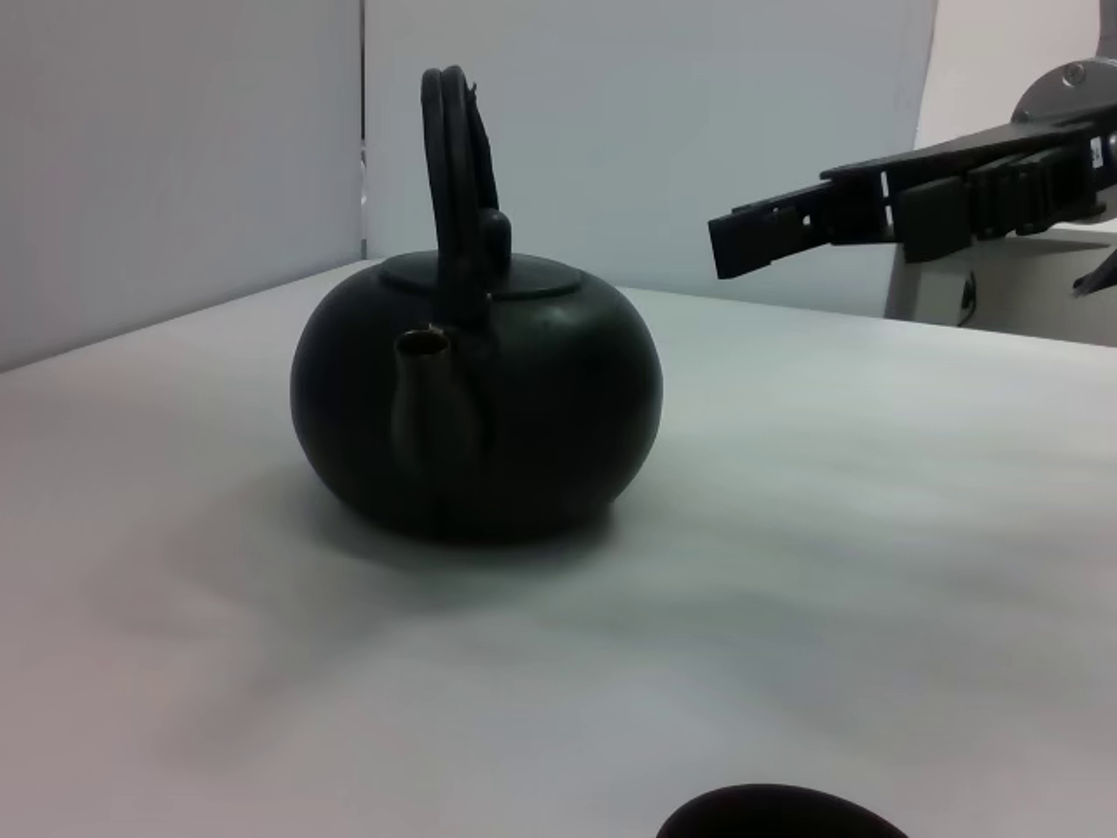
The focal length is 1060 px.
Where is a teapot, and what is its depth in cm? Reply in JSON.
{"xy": [479, 383], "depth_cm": 32.3}
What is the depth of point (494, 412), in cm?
32.5
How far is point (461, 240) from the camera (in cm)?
33.2
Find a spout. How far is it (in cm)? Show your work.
Location: (437, 418)
Edges: (393, 412), (479, 412)
Size in pixels = 479 - 393 = 86 px
Physical size ≈ 2.5 cm
Distance = focal length · physical size / size in pixels = 1060 · 2.5 / 86 = 30.8 cm
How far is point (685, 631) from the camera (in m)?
0.321
